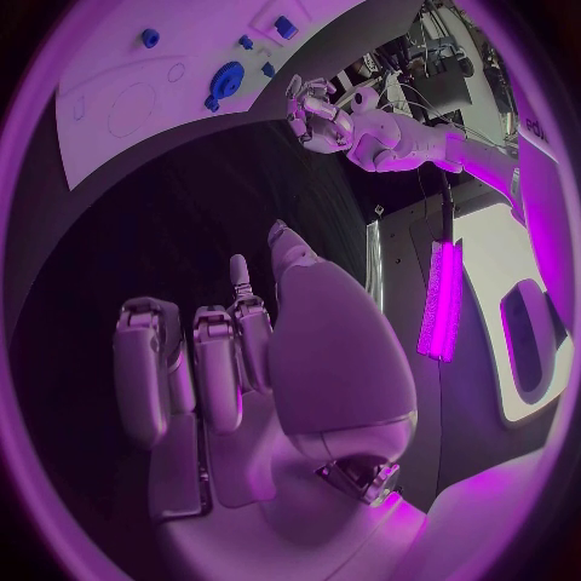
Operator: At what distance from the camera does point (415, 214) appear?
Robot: 214.3 cm
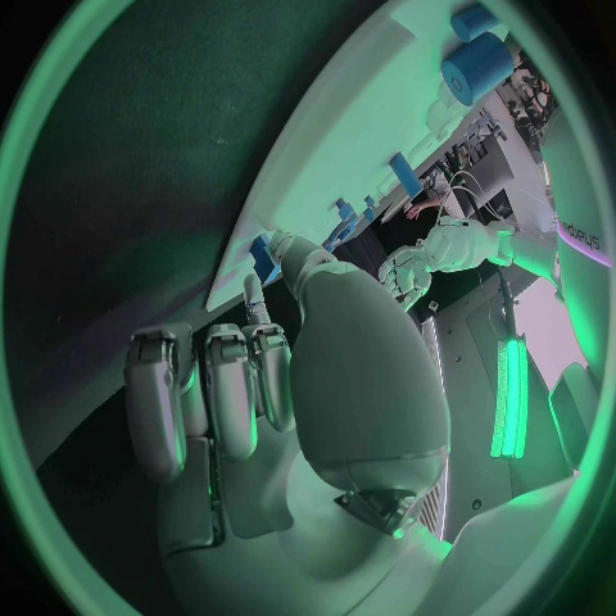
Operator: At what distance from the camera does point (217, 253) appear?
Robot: 10.8 cm
